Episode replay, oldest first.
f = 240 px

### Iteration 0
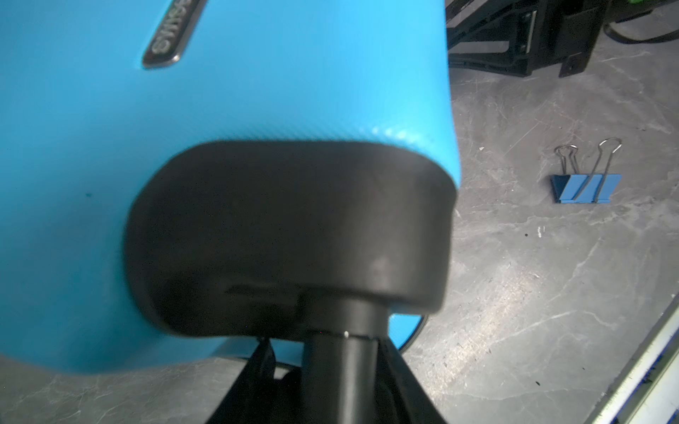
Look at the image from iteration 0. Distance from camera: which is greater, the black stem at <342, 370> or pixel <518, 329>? pixel <518, 329>
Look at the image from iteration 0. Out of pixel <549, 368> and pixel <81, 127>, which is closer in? pixel <81, 127>

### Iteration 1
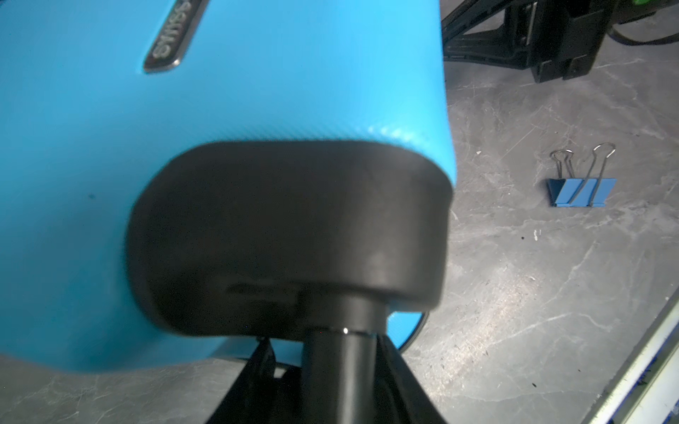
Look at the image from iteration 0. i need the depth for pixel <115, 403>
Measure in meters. 0.280 m
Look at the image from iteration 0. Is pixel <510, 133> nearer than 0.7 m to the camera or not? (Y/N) Y
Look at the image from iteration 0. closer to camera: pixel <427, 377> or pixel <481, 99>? pixel <427, 377>
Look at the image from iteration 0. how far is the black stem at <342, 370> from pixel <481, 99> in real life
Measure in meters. 0.390 m
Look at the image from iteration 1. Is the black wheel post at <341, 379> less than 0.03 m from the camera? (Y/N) N
